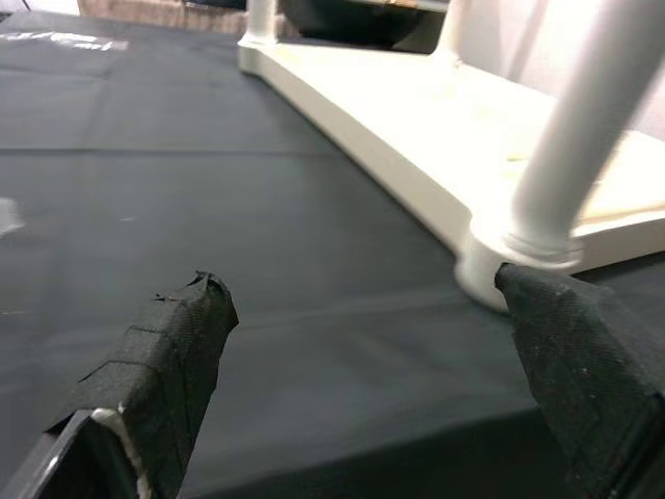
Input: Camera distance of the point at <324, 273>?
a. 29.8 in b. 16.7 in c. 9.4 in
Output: c
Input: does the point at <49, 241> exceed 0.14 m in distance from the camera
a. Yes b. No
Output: a
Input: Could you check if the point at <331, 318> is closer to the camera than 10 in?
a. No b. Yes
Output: b
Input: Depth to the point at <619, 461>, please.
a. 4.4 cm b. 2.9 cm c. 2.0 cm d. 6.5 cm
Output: d
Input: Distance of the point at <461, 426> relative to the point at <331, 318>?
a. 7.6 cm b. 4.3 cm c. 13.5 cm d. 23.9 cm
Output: a
